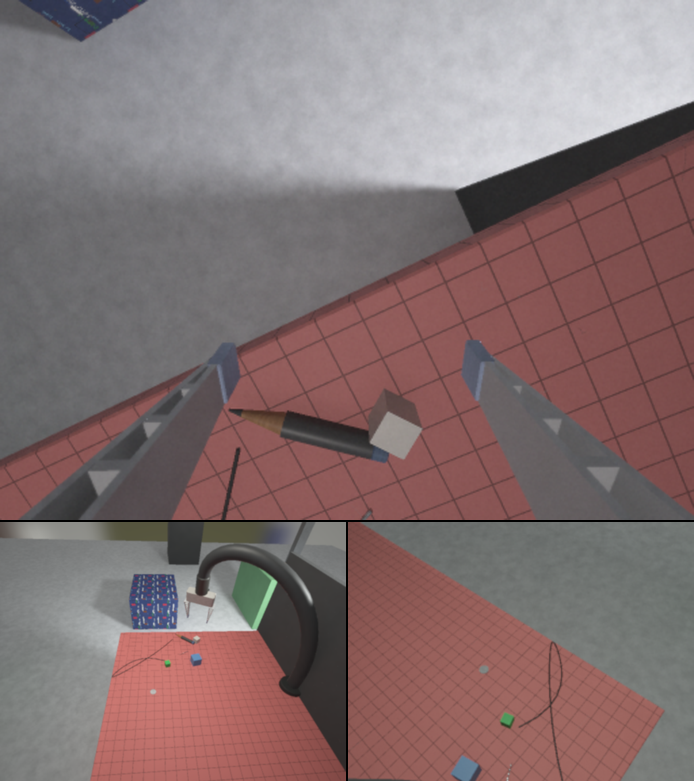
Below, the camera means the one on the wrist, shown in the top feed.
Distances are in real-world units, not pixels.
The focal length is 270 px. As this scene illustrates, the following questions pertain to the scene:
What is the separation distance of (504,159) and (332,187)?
0.517m

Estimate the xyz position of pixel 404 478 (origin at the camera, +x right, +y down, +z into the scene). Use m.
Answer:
(0.042, 0.161, 0.202)

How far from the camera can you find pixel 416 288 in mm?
184

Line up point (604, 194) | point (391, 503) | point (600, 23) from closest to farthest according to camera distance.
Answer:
point (604, 194) → point (391, 503) → point (600, 23)

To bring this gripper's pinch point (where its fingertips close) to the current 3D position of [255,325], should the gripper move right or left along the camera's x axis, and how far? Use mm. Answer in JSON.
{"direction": "left", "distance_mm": 303}

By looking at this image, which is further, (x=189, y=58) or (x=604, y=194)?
(x=189, y=58)

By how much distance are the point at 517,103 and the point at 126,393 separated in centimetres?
156.1

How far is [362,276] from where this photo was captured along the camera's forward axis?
87.0 cm

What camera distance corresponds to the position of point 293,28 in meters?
0.791

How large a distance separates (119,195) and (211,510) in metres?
0.983

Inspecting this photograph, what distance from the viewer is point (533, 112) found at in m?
0.793

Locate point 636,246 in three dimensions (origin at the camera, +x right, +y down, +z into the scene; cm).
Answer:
(18.5, -0.8, 17.6)

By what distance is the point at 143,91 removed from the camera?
0.828 m

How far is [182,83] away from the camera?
2.692ft

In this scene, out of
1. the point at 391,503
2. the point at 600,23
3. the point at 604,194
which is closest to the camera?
the point at 604,194

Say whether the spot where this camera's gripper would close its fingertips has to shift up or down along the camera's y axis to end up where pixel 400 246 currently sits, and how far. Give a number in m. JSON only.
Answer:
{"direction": "up", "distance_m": 0.081}

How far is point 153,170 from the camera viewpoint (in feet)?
2.807

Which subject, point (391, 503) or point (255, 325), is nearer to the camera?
point (391, 503)

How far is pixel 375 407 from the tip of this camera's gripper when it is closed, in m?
0.102

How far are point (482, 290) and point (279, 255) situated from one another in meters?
0.756

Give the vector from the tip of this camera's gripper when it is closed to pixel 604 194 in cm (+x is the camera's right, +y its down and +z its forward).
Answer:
(16.1, -8.2, 5.9)

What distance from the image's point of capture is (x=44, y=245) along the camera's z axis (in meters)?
0.899

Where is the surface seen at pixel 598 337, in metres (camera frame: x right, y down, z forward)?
(0.168, 0.052, 0.184)

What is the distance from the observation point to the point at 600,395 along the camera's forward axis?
18.8 cm

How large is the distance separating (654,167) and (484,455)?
22.0cm

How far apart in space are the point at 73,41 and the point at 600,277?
134.5 centimetres
